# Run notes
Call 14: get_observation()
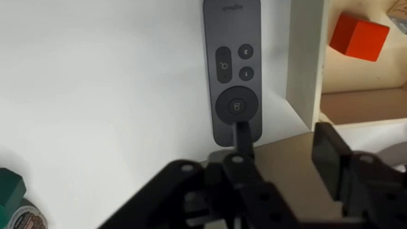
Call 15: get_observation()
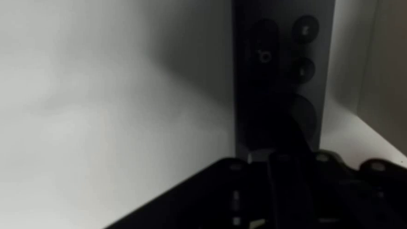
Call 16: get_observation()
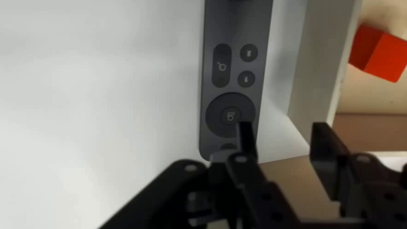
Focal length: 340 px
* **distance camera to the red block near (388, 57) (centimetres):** 22
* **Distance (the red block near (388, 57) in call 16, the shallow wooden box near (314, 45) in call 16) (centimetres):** 5
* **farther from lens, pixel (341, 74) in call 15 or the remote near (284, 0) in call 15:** pixel (341, 74) in call 15
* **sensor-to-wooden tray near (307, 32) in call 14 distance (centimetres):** 24
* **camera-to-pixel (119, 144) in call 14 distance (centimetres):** 31
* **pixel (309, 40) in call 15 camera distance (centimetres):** 15
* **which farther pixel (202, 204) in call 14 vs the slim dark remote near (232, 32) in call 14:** slim dark remote near (232, 32) in call 14
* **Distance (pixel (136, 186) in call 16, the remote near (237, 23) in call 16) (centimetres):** 15
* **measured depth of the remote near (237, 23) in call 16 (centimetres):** 22
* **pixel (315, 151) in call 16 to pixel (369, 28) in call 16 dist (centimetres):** 12
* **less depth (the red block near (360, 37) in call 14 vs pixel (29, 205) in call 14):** red block near (360, 37) in call 14
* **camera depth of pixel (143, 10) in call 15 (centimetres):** 14
